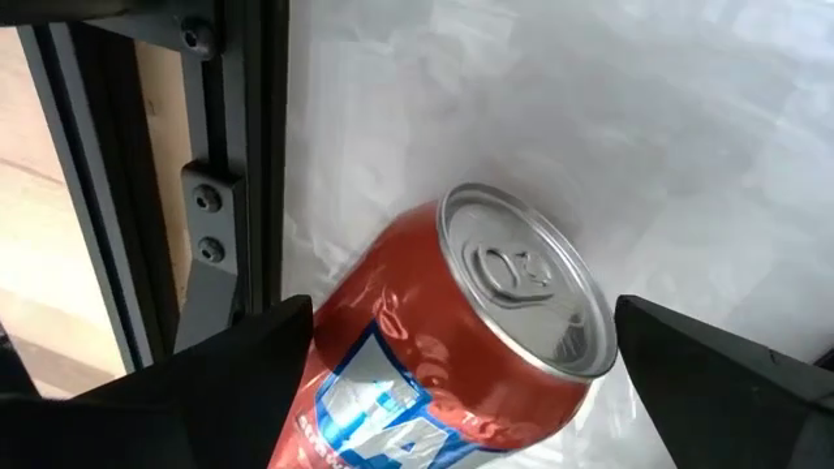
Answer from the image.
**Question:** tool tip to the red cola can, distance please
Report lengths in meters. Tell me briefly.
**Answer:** Straight-line range from the fingertips to the red cola can: 0.028m.

